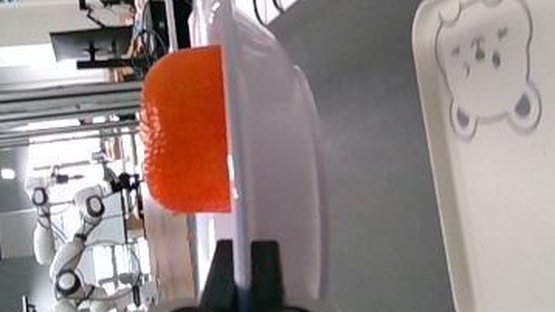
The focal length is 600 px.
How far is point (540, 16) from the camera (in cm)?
36.3
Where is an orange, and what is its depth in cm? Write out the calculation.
Location: (182, 128)
Endpoints: (177, 50), (189, 211)
Size in the image = sqrt((189 - 177)^2 + (211 - 50)^2) = 161 px
Real size ≈ 5.7 cm
Distance = focal length * real size / size in the image = 600 * 5.7 / 161 = 21.2 cm
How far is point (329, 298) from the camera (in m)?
0.761
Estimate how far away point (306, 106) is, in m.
0.187
